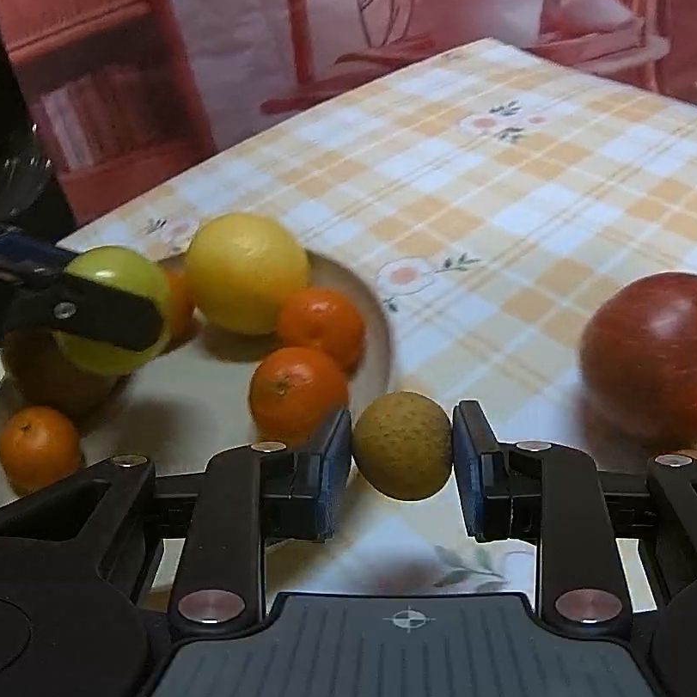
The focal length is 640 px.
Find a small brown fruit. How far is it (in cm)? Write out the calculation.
Pixel: (403, 456)
Opposite edges: (402, 391), (402, 501)
Size in pixels = 501 − 391 = 110 px
Physical size ≈ 2.4 cm
Distance from the camera = focal length × physical size ÷ size in pixels = 640 × 2.4 ÷ 110 = 14.0 cm
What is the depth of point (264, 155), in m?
0.47
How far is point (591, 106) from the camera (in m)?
0.46
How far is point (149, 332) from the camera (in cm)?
20.3
